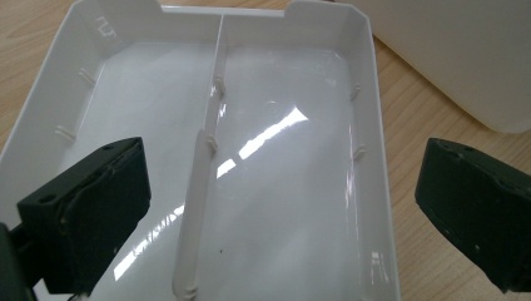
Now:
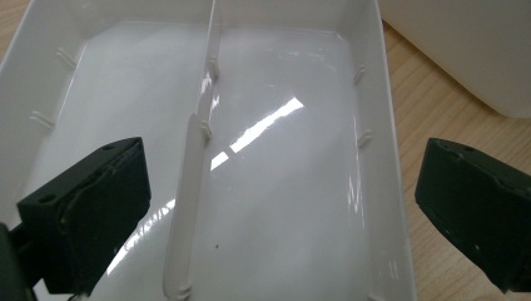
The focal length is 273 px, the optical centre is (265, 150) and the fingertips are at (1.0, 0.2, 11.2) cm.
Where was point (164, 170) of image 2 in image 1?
[173, 179]
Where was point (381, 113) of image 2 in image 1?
[374, 128]
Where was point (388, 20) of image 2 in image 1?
[384, 40]
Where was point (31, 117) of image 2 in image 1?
[56, 131]
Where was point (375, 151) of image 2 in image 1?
[368, 163]
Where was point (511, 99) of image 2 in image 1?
[498, 115]
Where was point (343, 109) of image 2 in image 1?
[340, 122]
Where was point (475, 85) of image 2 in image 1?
[465, 102]
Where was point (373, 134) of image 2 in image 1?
[367, 148]
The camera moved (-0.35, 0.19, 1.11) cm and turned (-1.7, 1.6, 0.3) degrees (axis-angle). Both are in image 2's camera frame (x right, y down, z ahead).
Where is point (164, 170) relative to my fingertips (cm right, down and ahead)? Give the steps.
Same point in image 1: (173, 179)
Lens distortion: small
With the camera's turn undone = (173, 179) rotated by (1.7, -1.6, -0.3) degrees = (165, 172)
Parallax in y = 172 - 170 = 2 px, too small to triangulate
Estimated depth ~ 13.7 cm
Right of the camera = (x - centre x) * depth / focal length = (164 - 265) * 13.7 / 273 = -5.1 cm
Down from the camera = (y - centre y) * depth / focal length = (170 - 150) * 13.7 / 273 = 1.0 cm
Offset = (right, down, depth) - fingertips = (-5.1, 1.0, 13.7) - (1.0, 0.2, 11.2) = (-6.1, 0.8, 2.5) cm
If I closed now, would that point be between the fingertips? no
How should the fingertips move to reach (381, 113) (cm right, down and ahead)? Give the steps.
Same point in image 1: (374, 128)
Lens distortion: small
With the camera's turn undone = (374, 128) rotated by (1.7, -1.6, -0.3) degrees = (365, 120)
Parallax in x = 365 - 381 = -16 px
Pixels from centre = 365 - 265 = 100 px
Depth = (focal length * move right - pixels from centre * move ahead) / parallax = (273 * (-0.35) - 100 * 1.11) / (-16) = (-95.55 - 111) / (-16) = -206.55 / (-16) = 12.9 cm
Right of the camera = (x - centre x) * depth / focal length = (381 - 265) * 12.9 / 273 = 5.5 cm
Down from the camera = (y - centre y) * depth / focal length = (113 - 150) * 12.9 / 273 = -1.7 cm
Offset = (right, down, depth) - fingertips = (5.5, -1.7, 12.9) - (1.0, 0.2, 11.2) = (4.5, -1.9, 1.7) cm
If I closed now, would that point be between the fingertips? no
